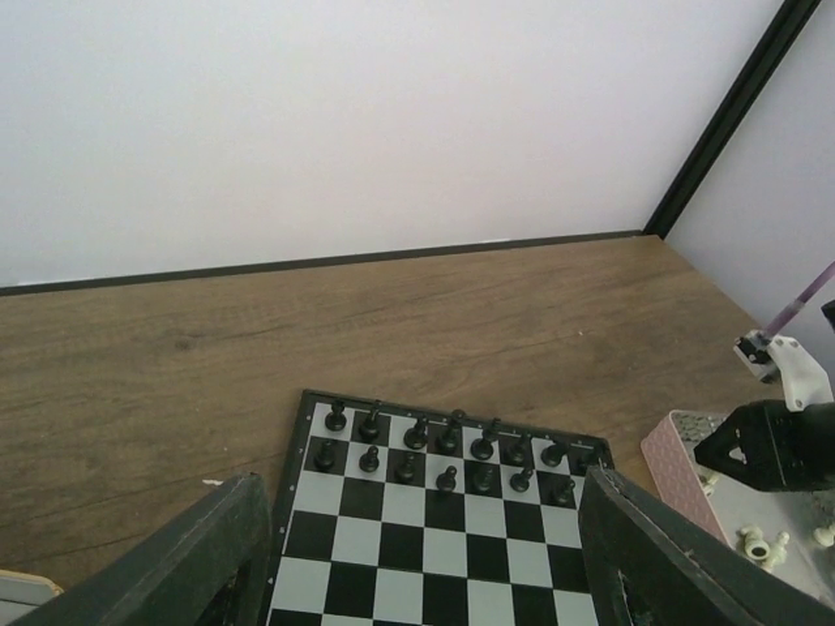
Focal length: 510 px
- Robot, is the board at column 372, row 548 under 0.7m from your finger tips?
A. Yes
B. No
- A
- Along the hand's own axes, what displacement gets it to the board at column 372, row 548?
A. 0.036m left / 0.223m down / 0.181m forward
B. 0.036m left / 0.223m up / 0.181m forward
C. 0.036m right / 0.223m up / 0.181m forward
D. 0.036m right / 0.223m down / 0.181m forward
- A
